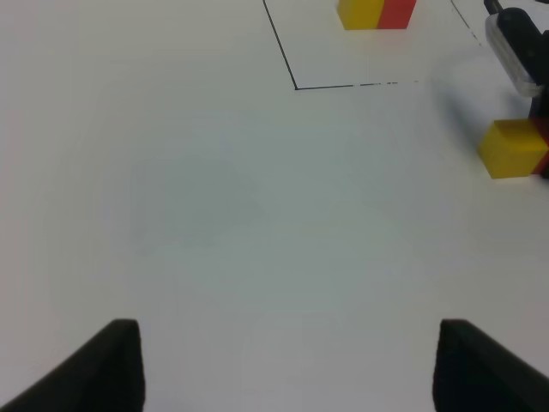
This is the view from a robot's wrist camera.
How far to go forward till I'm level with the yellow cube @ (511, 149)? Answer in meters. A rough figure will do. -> Approximately 0.33 m.
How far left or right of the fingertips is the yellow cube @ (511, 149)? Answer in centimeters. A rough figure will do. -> Just about 20 cm to the right.
